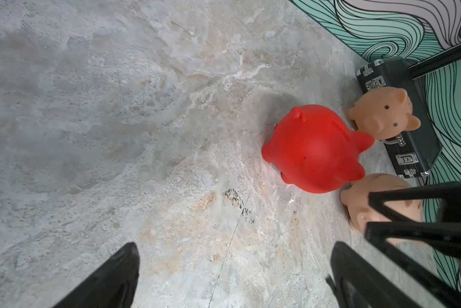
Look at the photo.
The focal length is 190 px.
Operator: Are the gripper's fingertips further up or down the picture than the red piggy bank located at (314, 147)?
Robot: down
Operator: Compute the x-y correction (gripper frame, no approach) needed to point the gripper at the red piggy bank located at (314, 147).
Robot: 100 mm right; 30 mm down
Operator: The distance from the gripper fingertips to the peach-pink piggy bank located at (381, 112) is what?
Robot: 438 mm
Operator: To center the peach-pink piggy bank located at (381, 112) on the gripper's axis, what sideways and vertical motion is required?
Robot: 302 mm right; 46 mm down
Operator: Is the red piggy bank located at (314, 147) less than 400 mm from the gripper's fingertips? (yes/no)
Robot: yes
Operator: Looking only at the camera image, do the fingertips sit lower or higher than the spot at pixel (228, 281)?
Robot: higher
